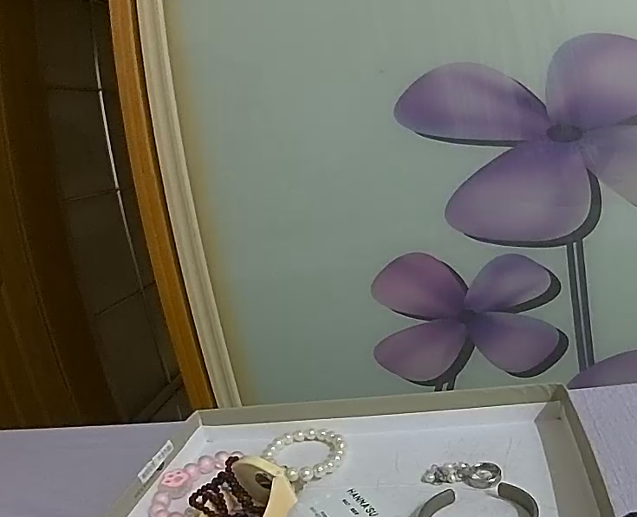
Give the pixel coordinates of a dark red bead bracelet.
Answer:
(220, 495)

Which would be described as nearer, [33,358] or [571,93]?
[571,93]

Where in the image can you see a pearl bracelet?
(313,454)

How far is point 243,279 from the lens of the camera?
0.80 meters

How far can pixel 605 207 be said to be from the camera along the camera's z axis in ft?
2.15

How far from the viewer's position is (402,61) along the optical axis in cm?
68.2

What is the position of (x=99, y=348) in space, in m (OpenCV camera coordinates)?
(-0.895, 0.326, 2.022)

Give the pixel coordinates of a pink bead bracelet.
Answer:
(174,500)

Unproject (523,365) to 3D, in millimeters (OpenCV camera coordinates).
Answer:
(298, 150, 727)

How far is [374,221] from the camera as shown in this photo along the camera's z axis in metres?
0.74

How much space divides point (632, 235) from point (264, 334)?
560 millimetres

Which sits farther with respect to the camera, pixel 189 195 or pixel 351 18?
pixel 189 195

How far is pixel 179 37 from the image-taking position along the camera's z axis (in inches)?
29.23

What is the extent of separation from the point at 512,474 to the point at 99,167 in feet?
7.78

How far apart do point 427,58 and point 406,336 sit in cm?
39.5

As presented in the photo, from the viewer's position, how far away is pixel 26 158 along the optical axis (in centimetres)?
172.6

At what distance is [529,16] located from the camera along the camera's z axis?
62.9cm

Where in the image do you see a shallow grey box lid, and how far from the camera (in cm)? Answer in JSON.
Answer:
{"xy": [588, 474], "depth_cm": 25.7}

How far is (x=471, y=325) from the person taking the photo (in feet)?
2.41

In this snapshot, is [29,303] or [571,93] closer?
[571,93]

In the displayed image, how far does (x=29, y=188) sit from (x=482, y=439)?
6.085ft
